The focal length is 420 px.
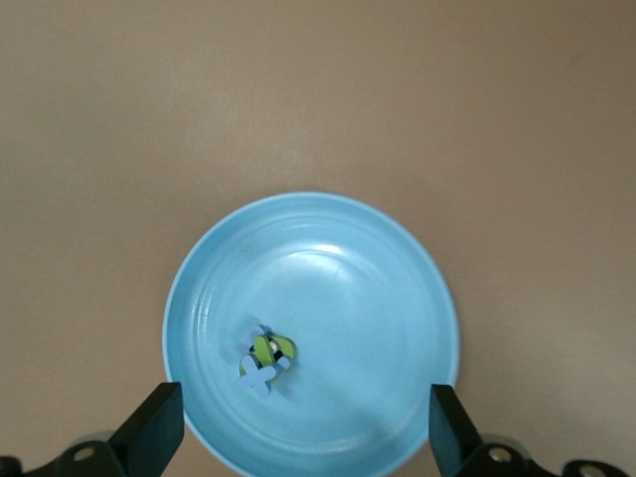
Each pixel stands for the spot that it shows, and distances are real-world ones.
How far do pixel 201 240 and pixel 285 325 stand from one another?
84 millimetres

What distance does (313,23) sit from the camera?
319 millimetres

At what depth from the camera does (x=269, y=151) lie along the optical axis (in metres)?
0.32

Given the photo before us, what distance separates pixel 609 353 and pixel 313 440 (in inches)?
8.36

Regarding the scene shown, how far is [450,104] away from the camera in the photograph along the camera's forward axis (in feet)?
0.98

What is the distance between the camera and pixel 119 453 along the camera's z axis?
0.366ft

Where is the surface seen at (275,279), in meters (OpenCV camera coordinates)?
(-0.031, 0.030, 0.308)

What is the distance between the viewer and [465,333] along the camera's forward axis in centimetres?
28.8

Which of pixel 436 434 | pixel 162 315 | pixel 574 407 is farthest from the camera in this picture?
pixel 162 315

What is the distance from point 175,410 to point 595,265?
277 millimetres

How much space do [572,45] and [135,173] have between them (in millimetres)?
335

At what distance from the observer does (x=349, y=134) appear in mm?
309

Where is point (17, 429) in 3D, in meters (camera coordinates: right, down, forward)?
(-0.238, 0.152, 0.335)

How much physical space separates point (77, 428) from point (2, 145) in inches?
9.32

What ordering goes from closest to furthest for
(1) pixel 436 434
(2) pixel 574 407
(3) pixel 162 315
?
(1) pixel 436 434
(2) pixel 574 407
(3) pixel 162 315

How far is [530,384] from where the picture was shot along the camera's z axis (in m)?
0.28

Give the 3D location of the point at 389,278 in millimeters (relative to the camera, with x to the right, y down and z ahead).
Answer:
(51, 28, 293)

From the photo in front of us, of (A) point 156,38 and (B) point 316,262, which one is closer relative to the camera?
(B) point 316,262

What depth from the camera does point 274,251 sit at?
0.31m

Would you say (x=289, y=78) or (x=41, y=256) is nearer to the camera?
(x=289, y=78)

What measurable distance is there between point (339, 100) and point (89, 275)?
0.777 feet

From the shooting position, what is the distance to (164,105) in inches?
13.09

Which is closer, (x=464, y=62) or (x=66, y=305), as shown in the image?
(x=464, y=62)
